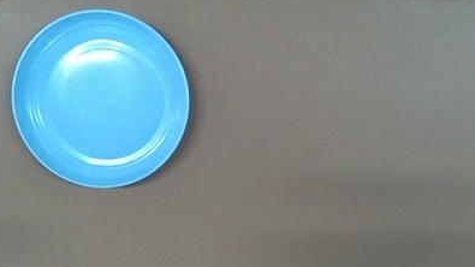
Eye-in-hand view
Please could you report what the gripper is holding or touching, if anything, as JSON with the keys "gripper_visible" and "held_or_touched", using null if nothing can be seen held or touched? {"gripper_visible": false, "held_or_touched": null}
How far into the scene is the blue plate located at (101, 98), counting from the camera? Somewhere near 54.1 centimeters.
Is the blue plate located at (101, 98)'s width under 40 centimeters? Yes.
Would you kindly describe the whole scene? A round, shiny blue plate sits near the upper left on a plain grey-brown surface. The rest of the surface is bare, with slightly darker shading toward the lower right.
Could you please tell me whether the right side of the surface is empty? Yes, it is empty.
